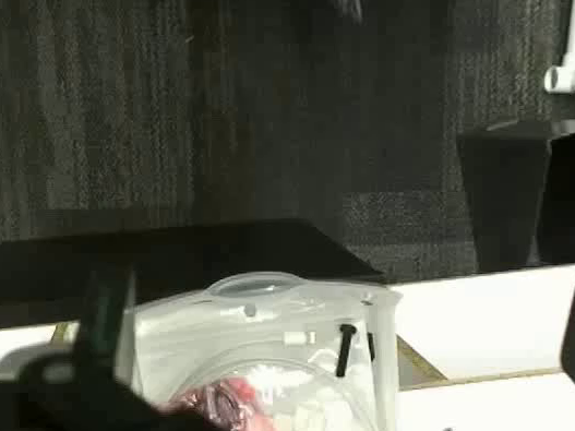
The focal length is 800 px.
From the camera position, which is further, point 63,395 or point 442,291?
point 442,291

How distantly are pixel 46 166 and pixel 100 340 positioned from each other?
1197 millimetres

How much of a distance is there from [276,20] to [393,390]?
915 mm

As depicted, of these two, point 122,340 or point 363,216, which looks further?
point 363,216

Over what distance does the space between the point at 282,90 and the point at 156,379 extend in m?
0.89

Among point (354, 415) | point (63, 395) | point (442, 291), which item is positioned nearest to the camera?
point (63, 395)

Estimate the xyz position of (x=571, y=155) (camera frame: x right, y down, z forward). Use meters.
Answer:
(0.392, -0.082, 1.187)

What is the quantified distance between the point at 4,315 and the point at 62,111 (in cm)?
51.8

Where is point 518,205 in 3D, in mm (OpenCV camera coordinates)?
(330, -13, 1213)

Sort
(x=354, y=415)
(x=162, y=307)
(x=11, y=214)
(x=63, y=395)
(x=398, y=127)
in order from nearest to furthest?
(x=63, y=395) → (x=162, y=307) → (x=354, y=415) → (x=11, y=214) → (x=398, y=127)

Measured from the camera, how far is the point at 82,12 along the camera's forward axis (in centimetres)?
124.1

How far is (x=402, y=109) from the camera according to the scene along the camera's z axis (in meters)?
1.34

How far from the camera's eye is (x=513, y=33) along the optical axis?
4.448ft

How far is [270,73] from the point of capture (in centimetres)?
130.1

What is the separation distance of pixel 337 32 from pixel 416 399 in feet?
2.81

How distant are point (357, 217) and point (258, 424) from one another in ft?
2.95

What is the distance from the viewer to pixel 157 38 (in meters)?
1.26

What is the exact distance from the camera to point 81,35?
124.5 centimetres

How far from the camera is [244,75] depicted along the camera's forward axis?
1.29 m

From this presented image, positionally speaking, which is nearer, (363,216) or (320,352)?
(320,352)

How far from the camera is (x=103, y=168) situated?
1.28m

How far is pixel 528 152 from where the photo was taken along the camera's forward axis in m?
1.16

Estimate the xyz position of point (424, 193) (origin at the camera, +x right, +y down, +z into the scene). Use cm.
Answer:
(22.4, -3.5, 137.0)
